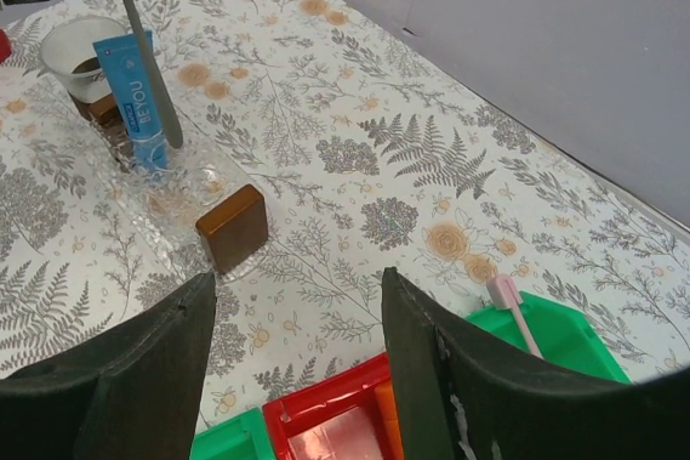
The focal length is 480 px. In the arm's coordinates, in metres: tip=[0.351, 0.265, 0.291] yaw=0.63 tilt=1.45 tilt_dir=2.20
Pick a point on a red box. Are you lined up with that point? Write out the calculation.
Red box: pixel (328, 430)
Going straight down, the gripper lands at: (299, 425)
Error right in the picture ≈ 0.023 m
Error up in the picture ≈ 0.002 m
Picture right, in the arm's axes = (cos(yaw), sin(yaw)) = (cos(0.63), sin(0.63)) = (0.808, 0.589)
Picture up, in the arm's axes = (-sin(yaw), cos(yaw)) = (-0.589, 0.808)
Move = error right * picture right + error up * picture up = 0.023 * (0.808, 0.589) + 0.002 * (-0.589, 0.808) = (0.017, 0.015) m
Target = tip + move = (0.351, 0.265) + (0.017, 0.015) = (0.368, 0.280) m
Distance to move = sqrt(0.017^2 + 0.015^2) = 0.023 m
Lined up (within 0.02 m)? 0.023 >= 0.02, so no
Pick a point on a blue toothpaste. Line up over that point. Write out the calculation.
Blue toothpaste: pixel (123, 68)
Going straight down, the gripper lands at: (299, 425)
Error right in the picture ≈ -0.144 m
Error up in the picture ≈ 0.249 m
Picture right, in the arm's axes = (cos(yaw), sin(yaw)) = (cos(0.63), sin(0.63)) = (0.808, 0.589)
Picture up, in the arm's axes = (-sin(yaw), cos(yaw)) = (-0.589, 0.808)
Move = error right * picture right + error up * picture up = -0.144 * (0.808, 0.589) + 0.249 * (-0.589, 0.808) = (-0.263, 0.116) m
Target = tip + move = (0.351, 0.265) + (-0.263, 0.116) = (0.088, 0.381) m
Distance to move = sqrt((-0.263)^2 + 0.116^2) = 0.287 m
Lined up before the move (within 0.02 m)? 0.287 >= 0.02, so no
